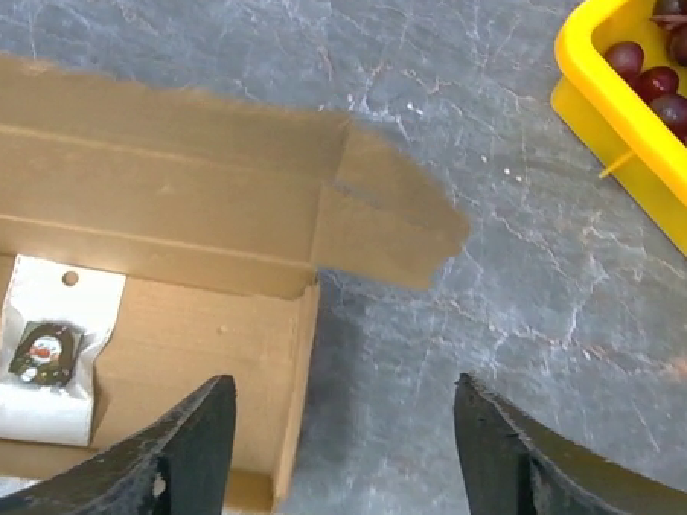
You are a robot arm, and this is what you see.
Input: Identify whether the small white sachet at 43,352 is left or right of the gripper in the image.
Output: Left
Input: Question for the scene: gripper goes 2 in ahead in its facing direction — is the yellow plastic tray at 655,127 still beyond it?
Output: Yes
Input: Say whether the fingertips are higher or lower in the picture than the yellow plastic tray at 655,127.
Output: Lower
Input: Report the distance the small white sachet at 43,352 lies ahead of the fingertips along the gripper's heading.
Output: About 8.7 cm
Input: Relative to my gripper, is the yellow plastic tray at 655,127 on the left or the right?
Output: Right
